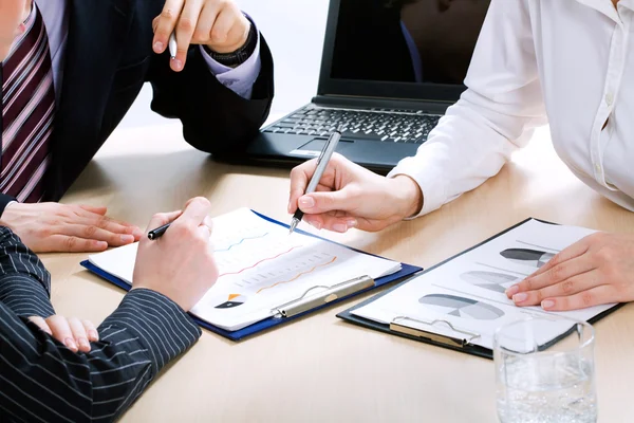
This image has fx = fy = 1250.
Operator: For this photo, is the laptop keyboard at 359,125 or the document at 260,268 closer to the camera?
Robot: the document
Operator: How long do you think the clipboard at 293,306 is? (Unit: centimetres)
Robot: 30.9 centimetres
Operator: Quick question, how long is the document at 260,268? (Unit: centimetres)
Robot: 30.7 centimetres
